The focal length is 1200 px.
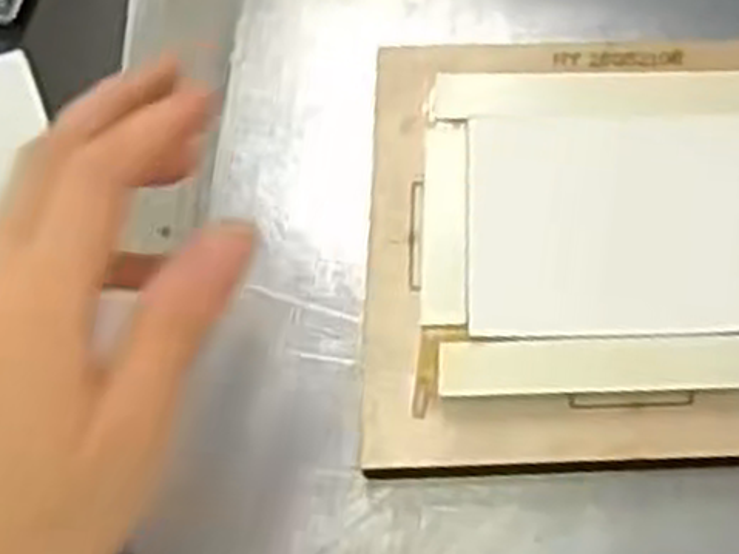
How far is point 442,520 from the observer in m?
0.411

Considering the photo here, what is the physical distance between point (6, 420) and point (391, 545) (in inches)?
5.83

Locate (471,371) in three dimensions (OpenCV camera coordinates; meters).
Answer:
(0.034, 0.031, 0.401)

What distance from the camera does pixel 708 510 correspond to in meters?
0.403

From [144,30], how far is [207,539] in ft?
0.655

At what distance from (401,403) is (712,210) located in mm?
124

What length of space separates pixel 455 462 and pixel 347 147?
130 mm

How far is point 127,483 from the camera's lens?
0.319m

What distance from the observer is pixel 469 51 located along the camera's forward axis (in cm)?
45.2

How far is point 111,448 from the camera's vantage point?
31.5 cm

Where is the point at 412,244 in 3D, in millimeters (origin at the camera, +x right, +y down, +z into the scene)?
(15, -12, 430)

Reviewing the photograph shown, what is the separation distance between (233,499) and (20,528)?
129 mm

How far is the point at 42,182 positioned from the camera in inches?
12.76

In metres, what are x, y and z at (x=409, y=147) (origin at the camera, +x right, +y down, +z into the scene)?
(0.015, -0.048, 0.444)

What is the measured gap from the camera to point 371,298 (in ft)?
1.385

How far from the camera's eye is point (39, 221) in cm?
31.9

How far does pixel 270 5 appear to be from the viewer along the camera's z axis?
0.494 meters
